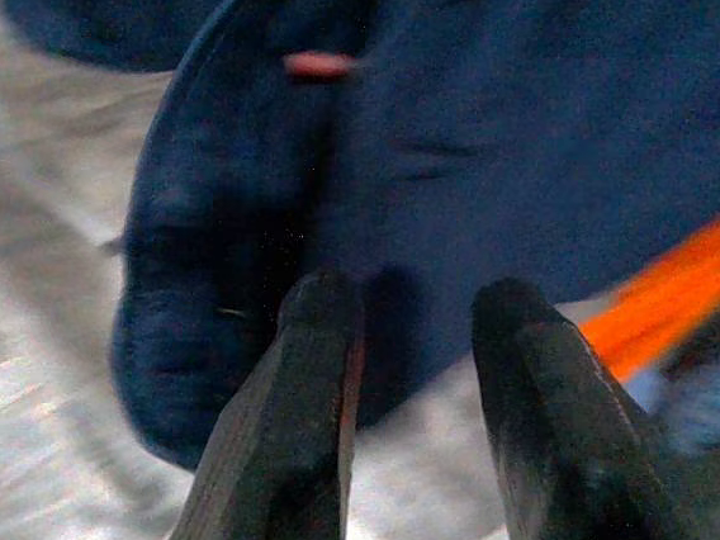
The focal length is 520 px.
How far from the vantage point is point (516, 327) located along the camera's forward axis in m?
0.075

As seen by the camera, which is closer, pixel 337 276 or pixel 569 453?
pixel 569 453

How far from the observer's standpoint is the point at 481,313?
0.289 ft

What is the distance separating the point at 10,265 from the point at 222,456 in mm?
997

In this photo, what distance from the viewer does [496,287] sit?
3.55 inches

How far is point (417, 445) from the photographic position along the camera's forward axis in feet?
3.057

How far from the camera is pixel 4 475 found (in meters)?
0.702

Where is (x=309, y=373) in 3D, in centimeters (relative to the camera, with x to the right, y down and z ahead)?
(-0.6, 1.3, 6.4)

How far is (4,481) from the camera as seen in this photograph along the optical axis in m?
0.699

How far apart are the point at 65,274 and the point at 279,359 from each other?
3.172 ft

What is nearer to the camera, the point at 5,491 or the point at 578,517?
the point at 578,517

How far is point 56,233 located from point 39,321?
0.171 metres

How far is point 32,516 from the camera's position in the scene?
2.252ft

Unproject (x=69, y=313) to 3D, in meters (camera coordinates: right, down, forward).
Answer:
(-0.484, 0.073, 0.866)

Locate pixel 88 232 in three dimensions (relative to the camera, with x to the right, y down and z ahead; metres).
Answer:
(-0.490, -0.067, 0.941)

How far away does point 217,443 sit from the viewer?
0.202 ft

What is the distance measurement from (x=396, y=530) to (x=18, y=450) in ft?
1.866

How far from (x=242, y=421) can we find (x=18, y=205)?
3.489 feet

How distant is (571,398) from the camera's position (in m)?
0.061

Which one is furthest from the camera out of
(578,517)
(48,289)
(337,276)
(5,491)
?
(48,289)

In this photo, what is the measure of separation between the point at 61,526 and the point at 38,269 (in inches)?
16.66

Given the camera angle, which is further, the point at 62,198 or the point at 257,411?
the point at 62,198

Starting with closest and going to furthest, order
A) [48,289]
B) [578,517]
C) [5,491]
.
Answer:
[578,517]
[5,491]
[48,289]
